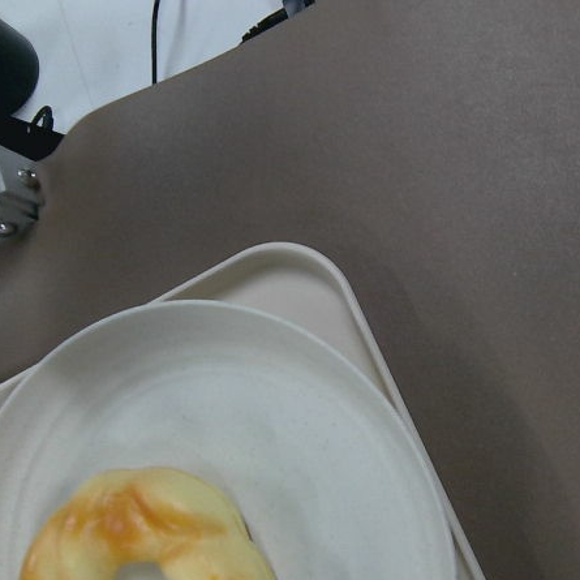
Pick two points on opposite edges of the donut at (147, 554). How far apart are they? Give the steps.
Physical span ~ 8.2 cm
Edges: (30, 546), (256, 546)
Span in pixels = 256 - 30 = 226 px
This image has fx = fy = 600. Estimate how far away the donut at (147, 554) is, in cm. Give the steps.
Depth = focal length * physical span / span in pixels = 600 * 8.2 / 226 = 21.8 cm
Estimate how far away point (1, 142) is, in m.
0.343
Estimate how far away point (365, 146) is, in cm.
25.0
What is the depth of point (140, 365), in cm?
23.8
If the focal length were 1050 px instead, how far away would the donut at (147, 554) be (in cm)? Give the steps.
Depth = focal length * physical span / span in pixels = 1050 * 8.2 / 226 = 38.1 cm
